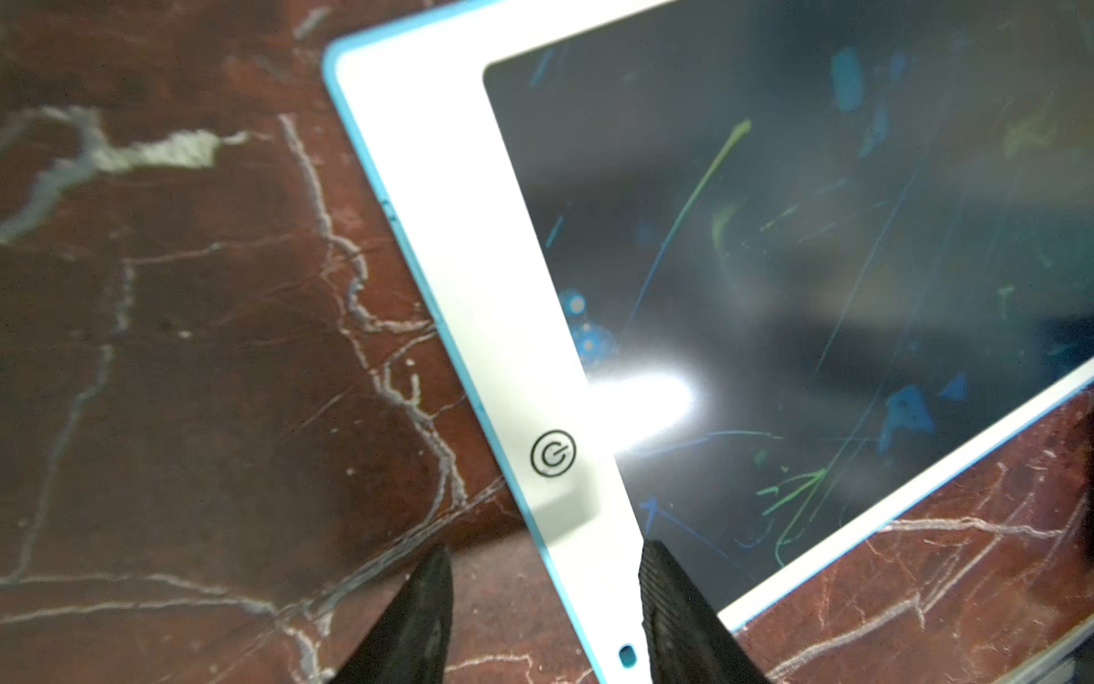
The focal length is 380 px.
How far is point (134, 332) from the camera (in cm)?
7.8
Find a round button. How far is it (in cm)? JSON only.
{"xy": [552, 450], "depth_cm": 10.5}
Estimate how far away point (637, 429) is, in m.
0.111
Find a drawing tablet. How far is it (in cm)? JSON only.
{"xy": [742, 222], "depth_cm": 10.5}
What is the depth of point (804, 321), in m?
0.118
